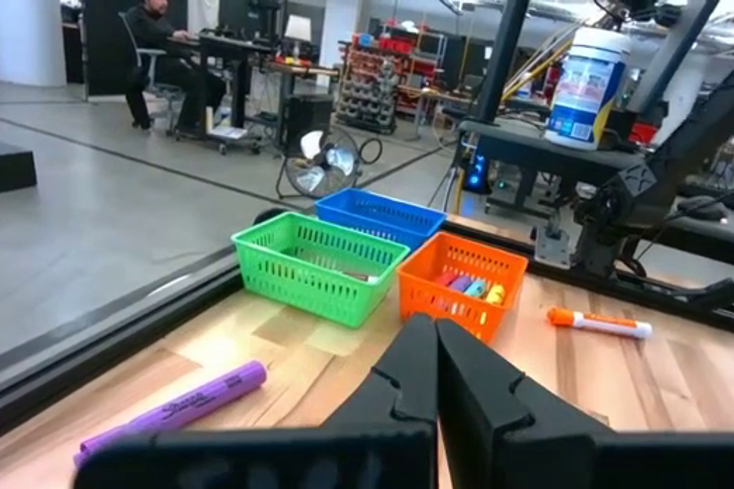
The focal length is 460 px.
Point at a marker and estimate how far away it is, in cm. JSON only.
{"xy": [564, 318], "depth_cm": 50.9}
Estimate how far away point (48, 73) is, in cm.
449.8
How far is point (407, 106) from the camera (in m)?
5.322
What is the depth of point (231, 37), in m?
3.723
